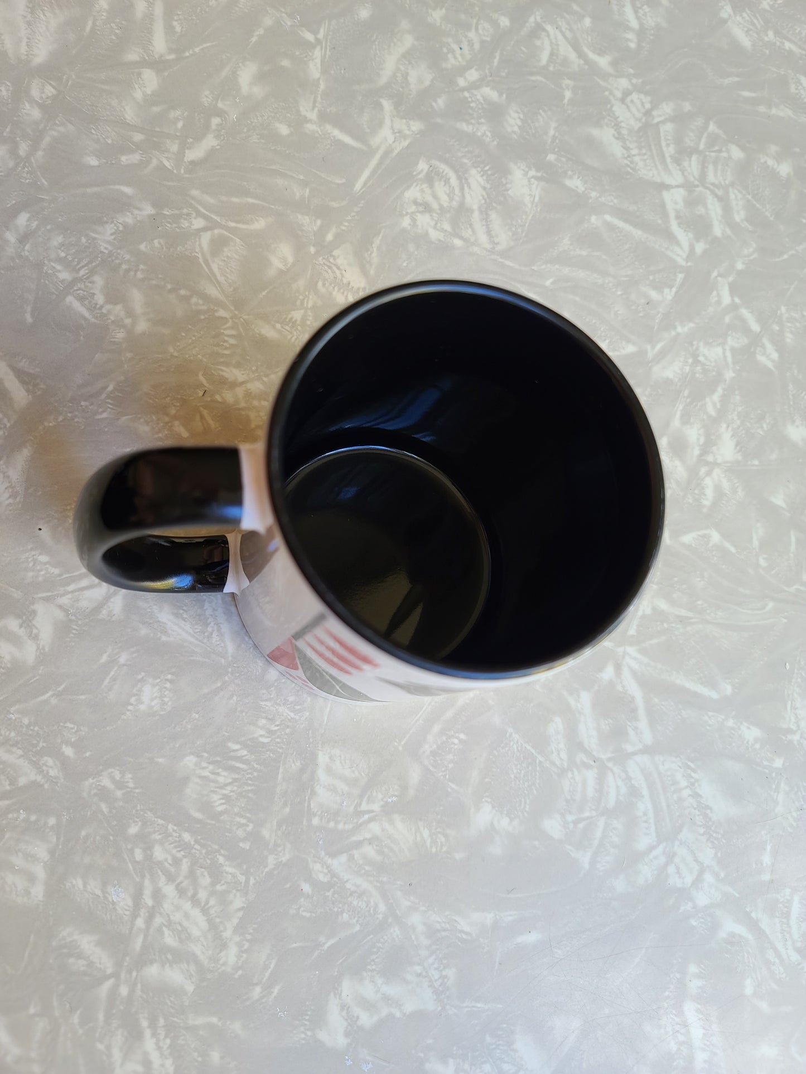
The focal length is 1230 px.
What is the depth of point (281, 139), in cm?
31.1
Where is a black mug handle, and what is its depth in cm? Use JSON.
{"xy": [157, 508], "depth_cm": 22.7}
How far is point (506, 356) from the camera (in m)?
0.275
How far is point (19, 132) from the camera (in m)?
0.294
